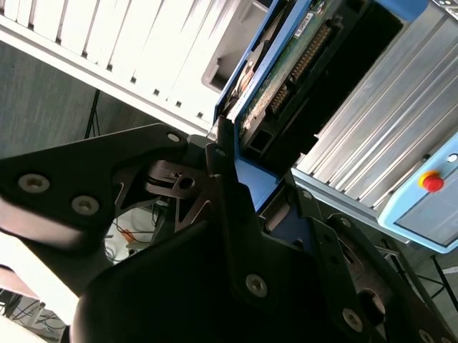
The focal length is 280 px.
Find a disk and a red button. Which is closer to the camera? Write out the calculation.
Disk: at (285, 79), depth ≈ 11.4 cm
Red button: at (432, 181), depth ≈ 47.1 cm
Depths: 11.4 < 47.1
Closer: disk
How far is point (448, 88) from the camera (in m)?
0.45
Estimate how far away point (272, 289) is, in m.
0.07
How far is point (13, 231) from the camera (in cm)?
6.5
